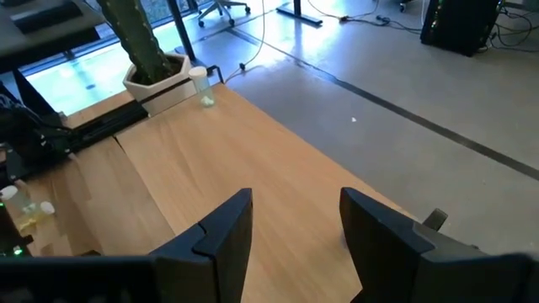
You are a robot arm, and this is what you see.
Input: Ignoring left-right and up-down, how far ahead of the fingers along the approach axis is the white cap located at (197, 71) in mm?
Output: Approximately 328 millimetres.
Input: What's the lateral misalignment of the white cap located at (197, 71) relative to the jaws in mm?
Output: 127 millimetres left.
